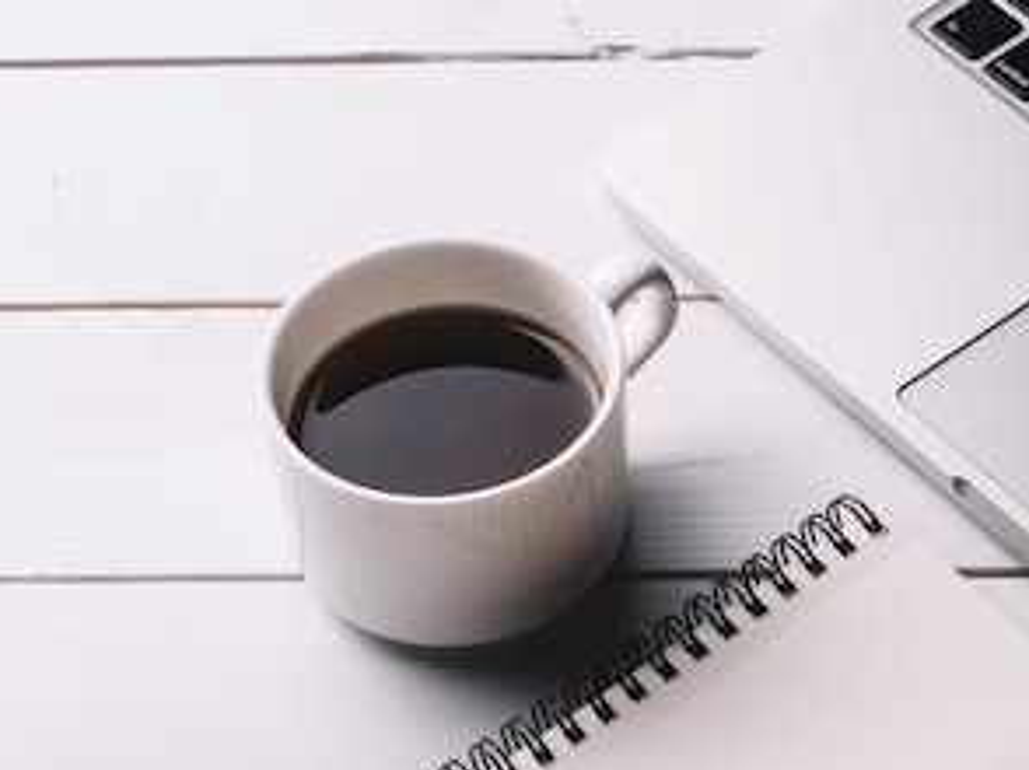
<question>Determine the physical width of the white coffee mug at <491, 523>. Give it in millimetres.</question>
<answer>89</answer>
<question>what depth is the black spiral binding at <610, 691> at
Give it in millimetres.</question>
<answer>879</answer>
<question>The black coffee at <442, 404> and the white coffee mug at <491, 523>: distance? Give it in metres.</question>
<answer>0.045</answer>
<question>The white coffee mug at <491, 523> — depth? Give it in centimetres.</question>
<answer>85.1</answer>
